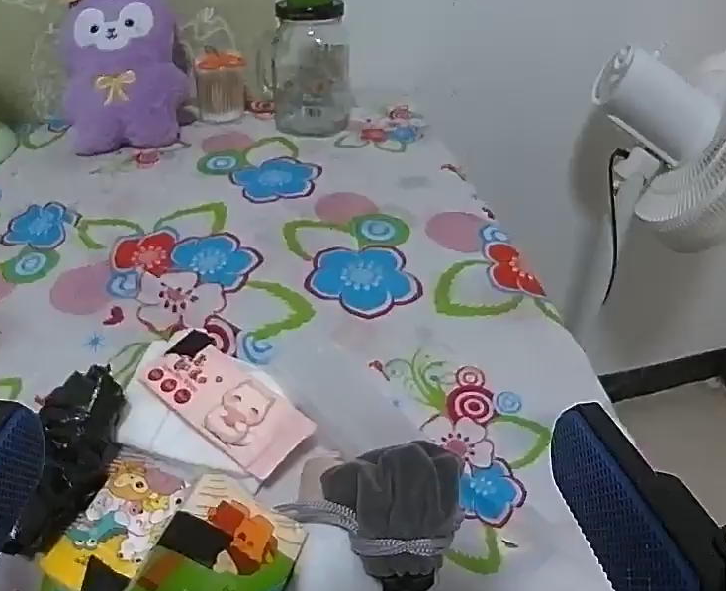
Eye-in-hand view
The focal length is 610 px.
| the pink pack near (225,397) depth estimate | 29.5cm. |
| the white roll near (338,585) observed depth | 23.3cm. |
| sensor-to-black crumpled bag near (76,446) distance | 26.7cm. |
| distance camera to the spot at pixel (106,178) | 55.5cm. |
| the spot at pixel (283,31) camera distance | 58.7cm. |
